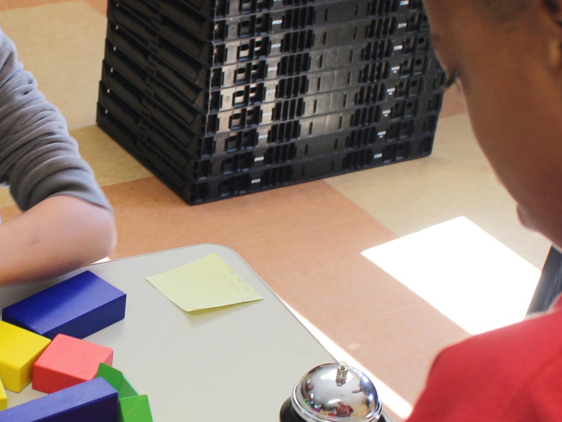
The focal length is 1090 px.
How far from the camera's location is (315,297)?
2.40m

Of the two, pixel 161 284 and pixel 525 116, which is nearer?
pixel 525 116

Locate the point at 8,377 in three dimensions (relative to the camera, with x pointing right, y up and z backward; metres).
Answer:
(-0.25, -0.15, -0.98)

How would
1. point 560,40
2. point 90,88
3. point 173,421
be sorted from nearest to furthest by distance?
point 560,40
point 173,421
point 90,88

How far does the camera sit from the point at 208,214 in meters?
2.69

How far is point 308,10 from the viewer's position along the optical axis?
2.66 meters

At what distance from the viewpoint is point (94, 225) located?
3.97 ft

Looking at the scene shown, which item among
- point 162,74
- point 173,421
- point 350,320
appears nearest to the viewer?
point 173,421

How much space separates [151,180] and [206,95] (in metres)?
0.32

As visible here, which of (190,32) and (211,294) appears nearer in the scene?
(211,294)

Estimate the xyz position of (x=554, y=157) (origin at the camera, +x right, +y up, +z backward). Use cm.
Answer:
(14, 3, -63)

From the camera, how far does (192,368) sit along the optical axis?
1049 millimetres

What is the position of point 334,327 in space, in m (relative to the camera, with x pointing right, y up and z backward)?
(0.11, -0.24, -2.30)

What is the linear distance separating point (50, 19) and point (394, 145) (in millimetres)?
1333

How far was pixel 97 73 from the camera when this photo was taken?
3.34 meters

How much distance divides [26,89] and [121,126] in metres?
1.65

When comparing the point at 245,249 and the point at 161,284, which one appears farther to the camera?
the point at 245,249

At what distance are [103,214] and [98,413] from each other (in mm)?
371

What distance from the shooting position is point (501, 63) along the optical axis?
62 cm

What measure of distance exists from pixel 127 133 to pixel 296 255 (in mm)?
679

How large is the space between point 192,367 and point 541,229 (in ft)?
1.46

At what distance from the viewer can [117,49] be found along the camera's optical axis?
291 centimetres

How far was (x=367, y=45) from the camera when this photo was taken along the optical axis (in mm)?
2827
